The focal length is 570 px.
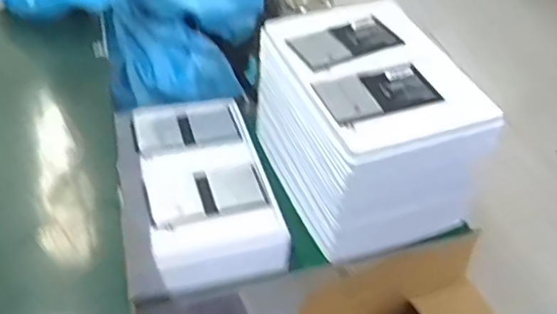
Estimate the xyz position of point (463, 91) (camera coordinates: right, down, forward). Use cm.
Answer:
(26.7, -9.5, 82.0)

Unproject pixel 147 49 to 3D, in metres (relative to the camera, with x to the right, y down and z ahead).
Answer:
(-0.245, -0.202, 1.067)

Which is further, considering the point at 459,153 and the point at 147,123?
the point at 147,123

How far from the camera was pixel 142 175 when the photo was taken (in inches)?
34.52

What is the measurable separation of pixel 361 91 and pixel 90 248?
420 mm

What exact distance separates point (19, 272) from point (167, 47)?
1.910 ft

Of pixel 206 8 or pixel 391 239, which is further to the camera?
pixel 206 8

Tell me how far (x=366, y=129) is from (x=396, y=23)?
272 mm

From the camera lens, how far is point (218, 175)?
885 mm

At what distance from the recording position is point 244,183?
0.871m

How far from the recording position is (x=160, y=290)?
0.790 metres

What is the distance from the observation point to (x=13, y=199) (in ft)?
2.152

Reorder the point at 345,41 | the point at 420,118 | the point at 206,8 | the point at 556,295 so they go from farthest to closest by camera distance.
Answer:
the point at 556,295
the point at 206,8
the point at 345,41
the point at 420,118

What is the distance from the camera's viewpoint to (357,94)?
2.650 feet

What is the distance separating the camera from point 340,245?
85.0cm

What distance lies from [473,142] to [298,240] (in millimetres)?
307

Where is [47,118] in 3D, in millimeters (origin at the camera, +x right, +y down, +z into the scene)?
(-298, -49, 735)

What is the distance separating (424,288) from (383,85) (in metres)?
0.382

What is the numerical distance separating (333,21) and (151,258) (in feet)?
1.578

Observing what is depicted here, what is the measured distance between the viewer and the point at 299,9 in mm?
1601

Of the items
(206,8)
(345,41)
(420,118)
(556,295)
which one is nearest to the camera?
(420,118)

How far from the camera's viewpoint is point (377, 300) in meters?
0.995
